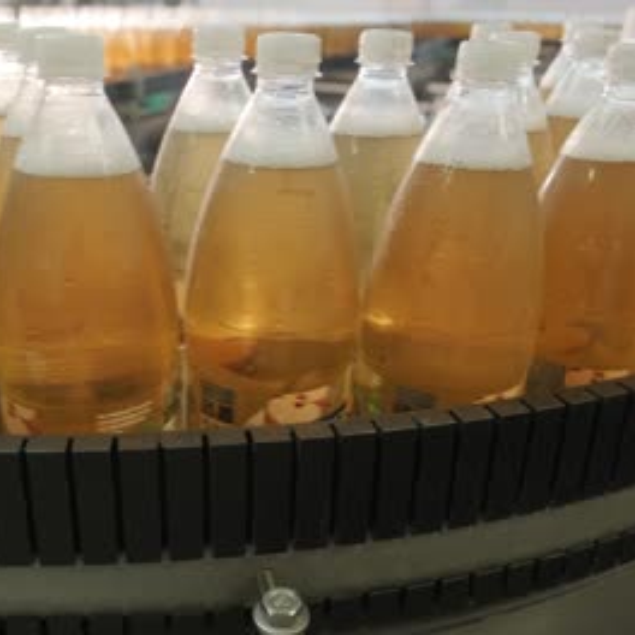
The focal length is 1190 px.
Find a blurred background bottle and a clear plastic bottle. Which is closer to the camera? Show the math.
Blurred background bottle: at (13, 138), depth: about 64.9 cm
Clear plastic bottle: at (80, 265), depth: about 54.5 cm
Comparison: 54.5 < 64.9
Closer to the camera: clear plastic bottle
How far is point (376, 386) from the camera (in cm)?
59.8
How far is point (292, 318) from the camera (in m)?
0.574
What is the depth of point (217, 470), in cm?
49.4
